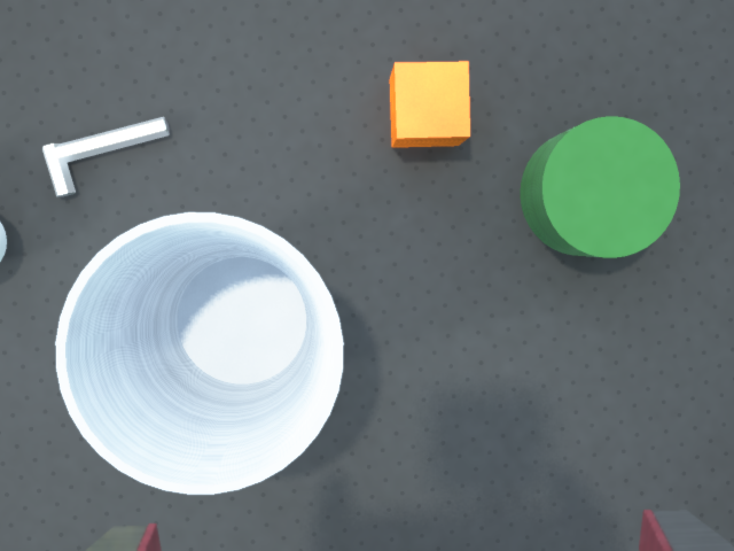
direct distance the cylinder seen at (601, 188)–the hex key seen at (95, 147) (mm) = 220
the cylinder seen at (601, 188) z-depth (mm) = 298
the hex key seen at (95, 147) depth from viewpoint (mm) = 319
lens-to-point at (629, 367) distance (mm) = 340
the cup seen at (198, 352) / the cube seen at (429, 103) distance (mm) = 151
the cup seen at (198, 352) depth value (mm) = 329
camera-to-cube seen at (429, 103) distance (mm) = 300
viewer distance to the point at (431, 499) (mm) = 340
